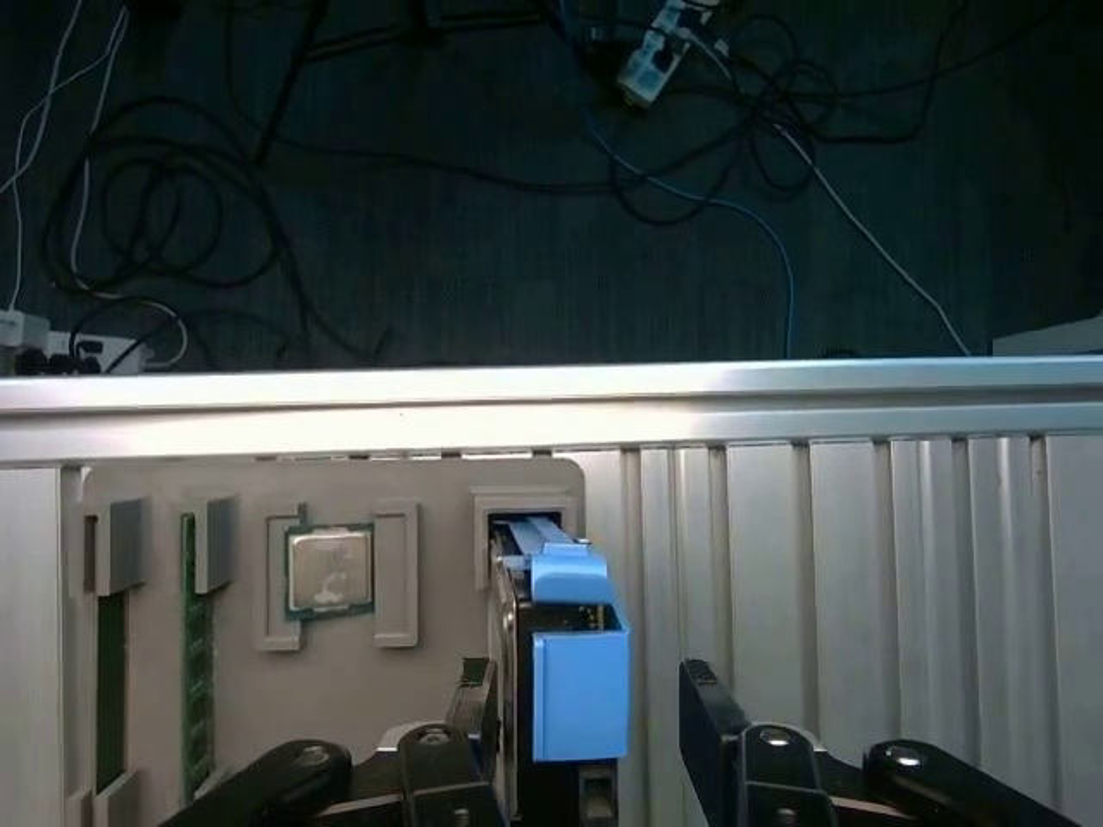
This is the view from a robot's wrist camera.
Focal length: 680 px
To crop away whatever lies beyond the CPU chip @ 330,574, on the side opposite the blue-railed disk @ 573,691, which edge of the image would you trim, left or right?
Answer: Left.
With focus locked on the blue-railed disk @ 573,691, does the CPU chip @ 330,574 sit in front of the focus or behind the focus?
Answer: Behind the focus.
Rebuilding this photo as paper cutout layers, should the blue-railed disk @ 573,691 be placed behind the CPU chip @ 330,574?
Answer: No.
